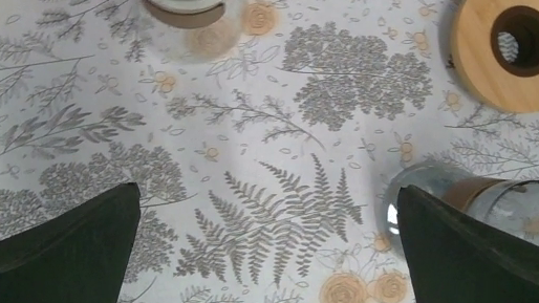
Q1. Is the carafe located at <525, 209> left or right of the robot hand?
1) right 2) left
A1. 1

Q2. how far do I still have to push forward to be even with the carafe located at <525, 209>
1) 2.9 centimeters 2) 1.7 centimeters 3) 5.1 centimeters
A2. 3

